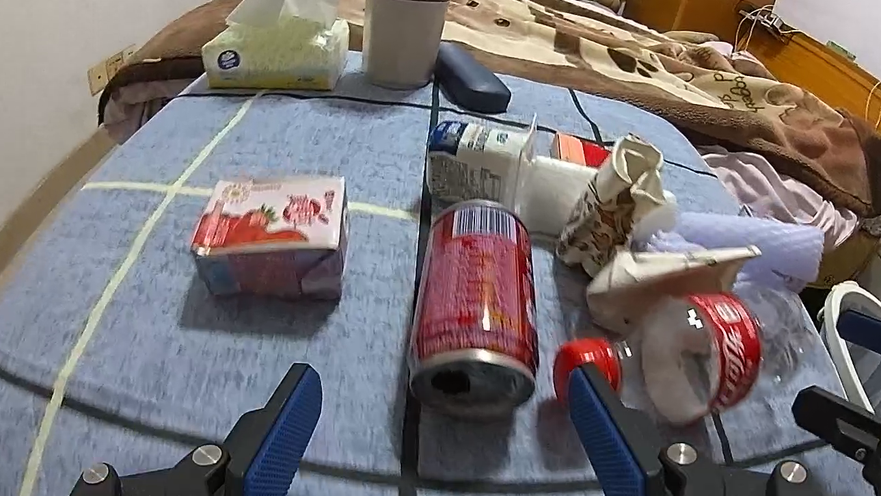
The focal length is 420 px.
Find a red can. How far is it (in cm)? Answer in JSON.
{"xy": [475, 306], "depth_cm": 15.1}
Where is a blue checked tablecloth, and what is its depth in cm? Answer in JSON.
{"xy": [111, 395], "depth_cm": 13.3}
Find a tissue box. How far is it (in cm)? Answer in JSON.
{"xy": [279, 49], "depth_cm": 33.0}
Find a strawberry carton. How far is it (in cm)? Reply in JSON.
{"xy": [275, 234], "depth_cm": 17.6}
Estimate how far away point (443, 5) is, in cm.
35.3
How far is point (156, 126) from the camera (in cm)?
28.6
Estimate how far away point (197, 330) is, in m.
0.17
